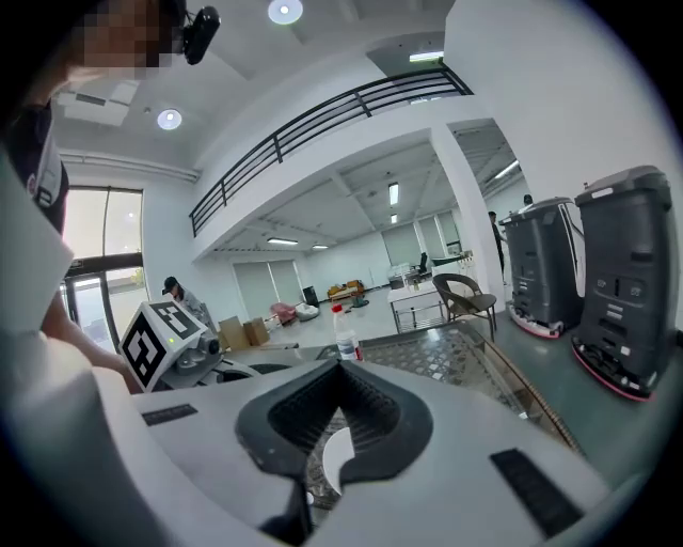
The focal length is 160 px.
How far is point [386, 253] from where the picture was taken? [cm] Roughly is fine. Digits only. 585
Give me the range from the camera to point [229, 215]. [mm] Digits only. 2419
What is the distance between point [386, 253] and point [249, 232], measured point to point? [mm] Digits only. 4596
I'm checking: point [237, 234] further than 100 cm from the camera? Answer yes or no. Yes
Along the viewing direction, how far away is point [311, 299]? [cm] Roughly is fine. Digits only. 621
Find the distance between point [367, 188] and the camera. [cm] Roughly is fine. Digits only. 294
